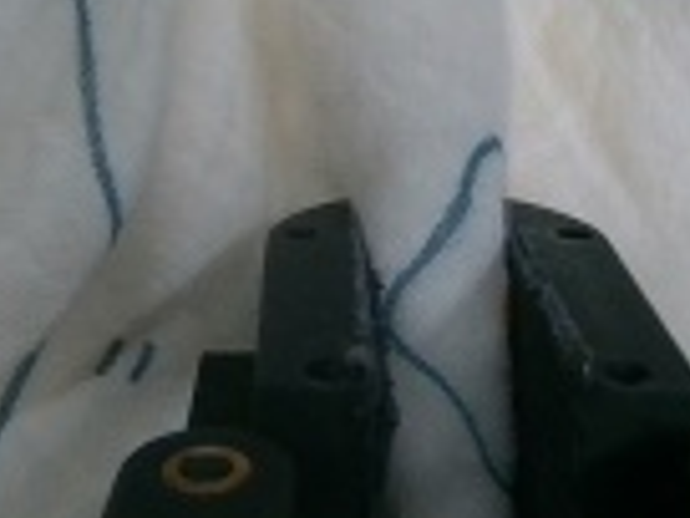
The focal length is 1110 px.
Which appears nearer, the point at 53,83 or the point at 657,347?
the point at 657,347

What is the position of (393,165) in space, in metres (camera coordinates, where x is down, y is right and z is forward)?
(-0.008, 0.004, 0.095)

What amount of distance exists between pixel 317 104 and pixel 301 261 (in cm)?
1.7

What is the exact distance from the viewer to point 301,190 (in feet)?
0.332

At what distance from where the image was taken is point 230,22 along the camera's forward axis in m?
0.107

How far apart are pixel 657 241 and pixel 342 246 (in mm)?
32

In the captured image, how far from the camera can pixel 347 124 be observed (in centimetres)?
9.8

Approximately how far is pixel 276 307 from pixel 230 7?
0.037 meters

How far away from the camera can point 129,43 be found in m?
0.103

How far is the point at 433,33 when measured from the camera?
9.8 centimetres

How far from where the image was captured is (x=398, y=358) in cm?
9.1

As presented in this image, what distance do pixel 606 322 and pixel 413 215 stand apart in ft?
0.065

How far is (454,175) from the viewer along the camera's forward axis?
95 mm

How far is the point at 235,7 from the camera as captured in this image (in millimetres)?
107

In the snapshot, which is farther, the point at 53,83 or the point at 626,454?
the point at 53,83

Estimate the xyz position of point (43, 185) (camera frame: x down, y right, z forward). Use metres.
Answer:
(-0.007, -0.027, 0.097)

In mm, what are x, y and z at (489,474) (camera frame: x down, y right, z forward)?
(17, 12, 90)

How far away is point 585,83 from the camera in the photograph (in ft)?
0.363

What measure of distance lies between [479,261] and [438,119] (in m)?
0.013

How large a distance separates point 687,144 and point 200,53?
4.8cm
